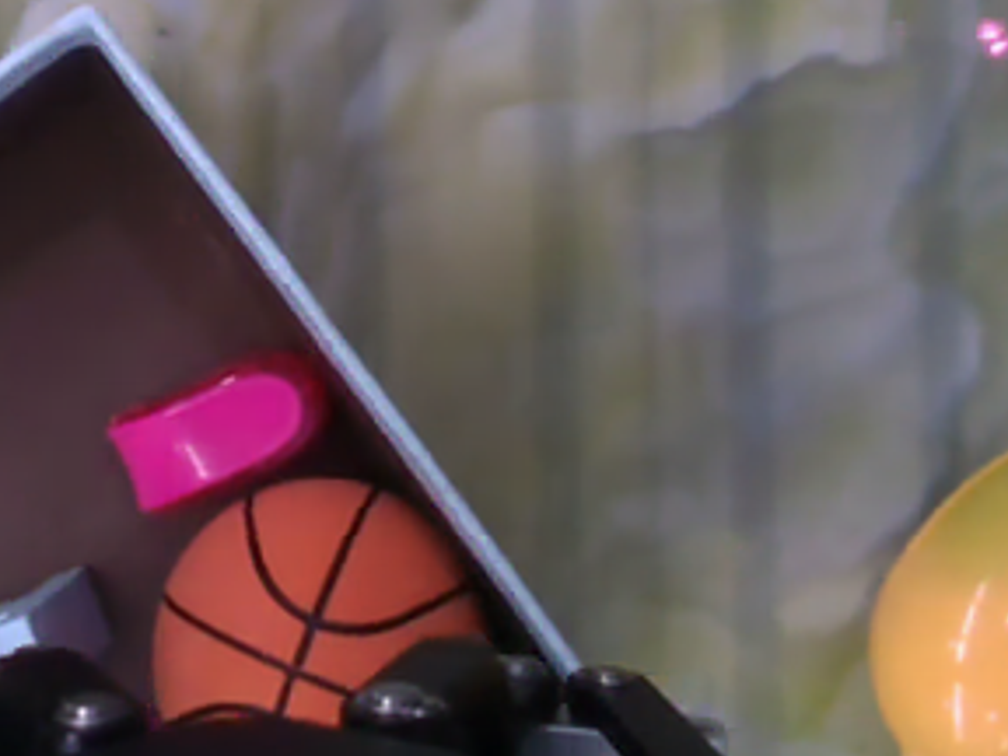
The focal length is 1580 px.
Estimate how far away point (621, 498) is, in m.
0.319
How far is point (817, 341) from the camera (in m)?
0.323
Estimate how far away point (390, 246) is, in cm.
31.8
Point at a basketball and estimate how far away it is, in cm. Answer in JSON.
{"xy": [320, 579], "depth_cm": 25.8}
